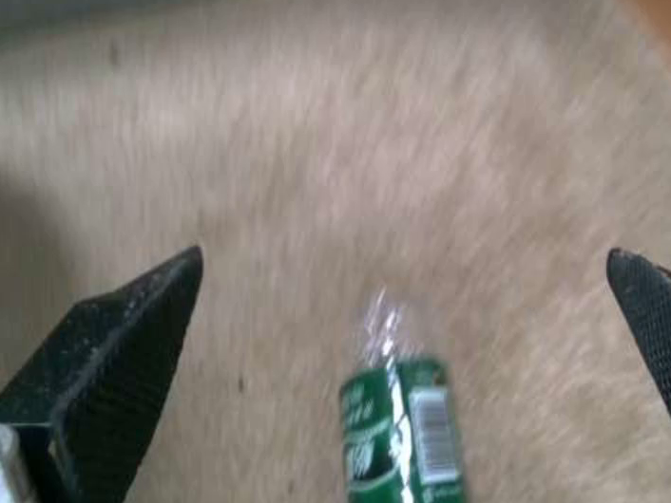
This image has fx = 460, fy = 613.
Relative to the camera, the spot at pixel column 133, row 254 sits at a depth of 33 centimetres.
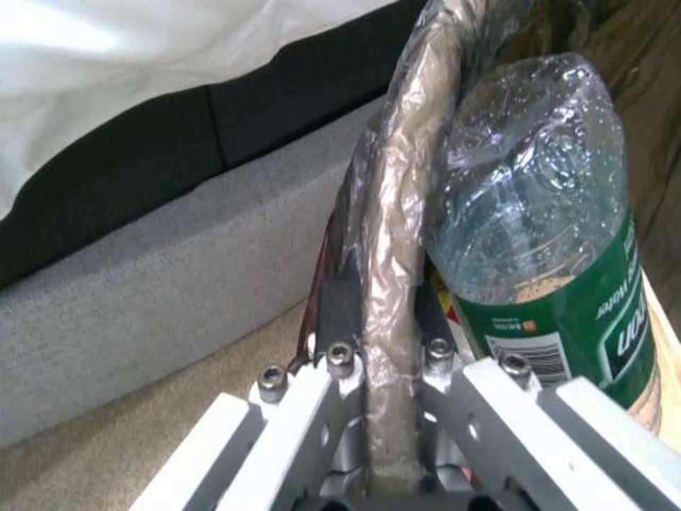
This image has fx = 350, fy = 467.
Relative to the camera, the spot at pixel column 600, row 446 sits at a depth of 7 centimetres.
